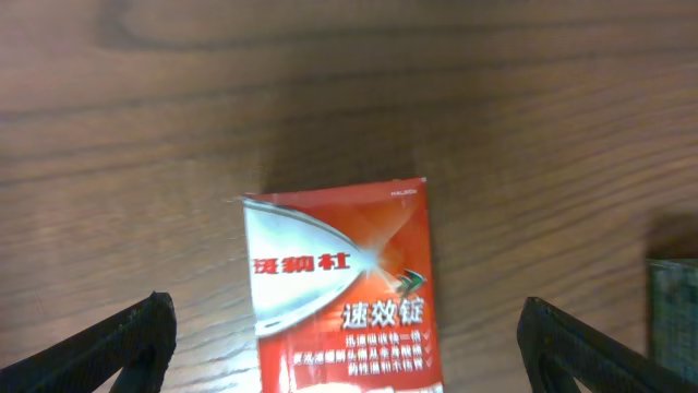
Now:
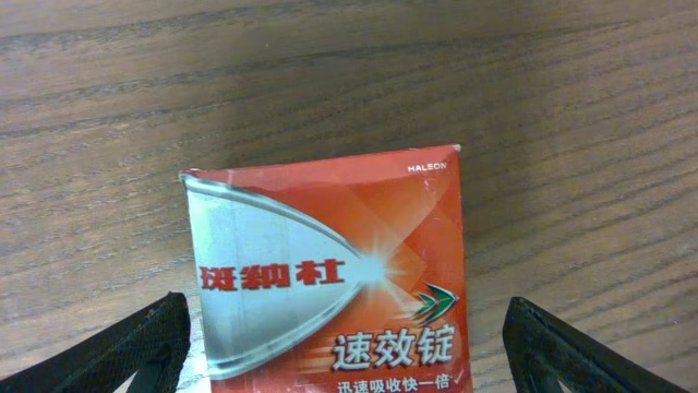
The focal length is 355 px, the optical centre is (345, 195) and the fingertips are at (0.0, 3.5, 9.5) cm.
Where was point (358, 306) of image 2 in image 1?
[359, 284]
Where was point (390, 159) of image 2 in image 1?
[380, 187]
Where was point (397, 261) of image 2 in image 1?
[385, 254]
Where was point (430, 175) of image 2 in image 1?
[405, 197]
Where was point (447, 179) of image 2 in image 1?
[417, 200]
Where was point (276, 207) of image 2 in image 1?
[306, 219]
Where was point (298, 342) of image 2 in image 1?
[319, 309]
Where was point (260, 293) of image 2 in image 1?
[294, 275]
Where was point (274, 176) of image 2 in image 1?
[305, 198]
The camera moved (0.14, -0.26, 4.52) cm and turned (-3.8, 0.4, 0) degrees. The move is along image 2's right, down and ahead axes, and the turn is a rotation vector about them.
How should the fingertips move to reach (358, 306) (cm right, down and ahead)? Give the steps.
Same point in image 1: (359, 284)
Lens distortion: small
With the camera's turn undone = (359, 284) rotated by (3.8, -0.4, 0) degrees = (356, 259)
Shift in y = 259 - 306 = -47 px
Pixels from centre = 259 - 195 = 64 px
Depth = (focal length * move down - pixels from centre * move ahead) / shift = (355 * (-0.26) - 64 * 4.52) / (-47) = (-92.3 - 289.28) / (-47) = -381.58 / (-47) = 8.1 cm
Right of the camera = (x - centre x) * depth / focal length = (358 - 345) * 8.1 / 355 = 0.3 cm
Down from the camera = (y - centre y) * depth / focal length = (306 - 195) * 8.1 / 355 = 2.5 cm
From the fingertips = (right, down, depth) - fingertips = (0.3, 2.5, 8.1) - (0.0, 3.5, 9.5) = (0.3, -1.0, -1.4) cm
Would closing now pinch that exact spot? maybe
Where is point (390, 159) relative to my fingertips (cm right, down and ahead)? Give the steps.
Same point in image 1: (380, 187)
Lens distortion: small, but the parallax is too slight for a reliable depth
Depth: about 8.2 cm
Right of the camera = (x - centre x) * depth / focal length = (390 - 345) * 8.2 / 355 = 1.0 cm
Down from the camera = (y - centre y) * depth / focal length = (159 - 195) * 8.2 / 355 = -0.8 cm
From the fingertips = (right, down, depth) - fingertips = (1.0, -0.8, 8.2) - (0.0, 3.5, 9.5) = (1.0, -4.3, -1.3) cm
Would closing now pinch that exact spot? no
